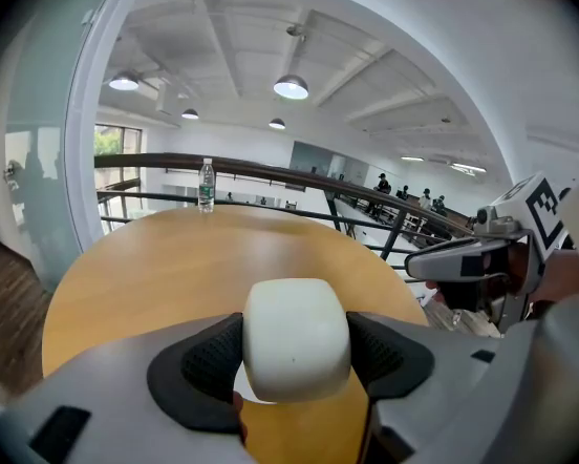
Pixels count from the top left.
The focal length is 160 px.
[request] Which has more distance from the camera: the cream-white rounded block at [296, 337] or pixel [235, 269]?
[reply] pixel [235, 269]
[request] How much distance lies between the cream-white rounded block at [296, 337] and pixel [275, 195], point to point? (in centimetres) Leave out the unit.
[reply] 647.6
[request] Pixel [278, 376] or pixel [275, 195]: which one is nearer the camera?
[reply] pixel [278, 376]
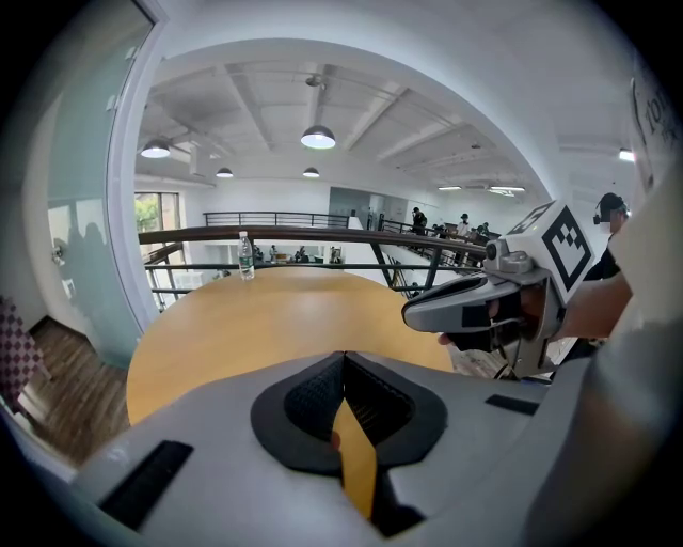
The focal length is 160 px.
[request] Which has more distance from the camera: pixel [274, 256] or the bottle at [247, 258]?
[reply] pixel [274, 256]
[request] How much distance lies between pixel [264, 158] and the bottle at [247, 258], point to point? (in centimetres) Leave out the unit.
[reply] 667.5
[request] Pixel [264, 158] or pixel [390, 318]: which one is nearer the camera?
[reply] pixel [390, 318]
